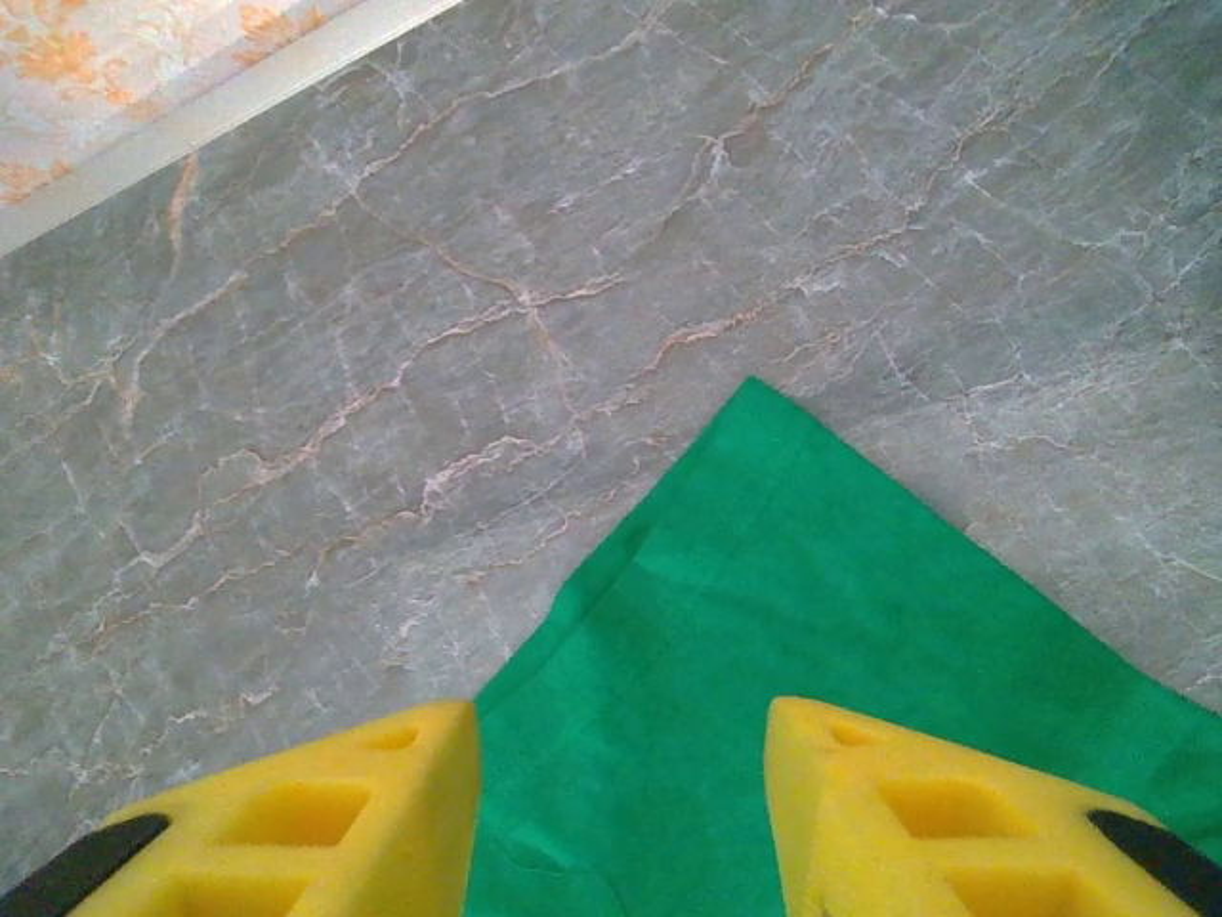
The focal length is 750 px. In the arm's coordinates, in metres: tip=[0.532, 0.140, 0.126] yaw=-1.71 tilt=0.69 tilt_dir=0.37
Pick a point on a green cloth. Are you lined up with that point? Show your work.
Green cloth: pixel (778, 568)
Going straight down, the gripper lands at: (770, 645)
Error right in the image: about 0.002 m
Error up in the image: about 0.019 m
Image right, in the arm's axes = (cos(yaw), sin(yaw)) = (cos(-1.71), sin(-1.71)) = (-0.139, -0.990)
Image up, in the arm's axes = (-sin(yaw), cos(yaw)) = (0.990, -0.139)
Move = error right * image right + error up * image up = 0.002 * (-0.139, -0.990) + 0.019 * (0.990, -0.139) = (0.019, -0.005) m
Goal = tip + move = (0.532, 0.140) + (0.019, -0.005) = (0.551, 0.135) m
Distance to move = sqrt(0.019^2 + (-0.005)^2) = 0.01965 m
Lined up (within 0.02 m)? 0.01965 < 0.02, so yes
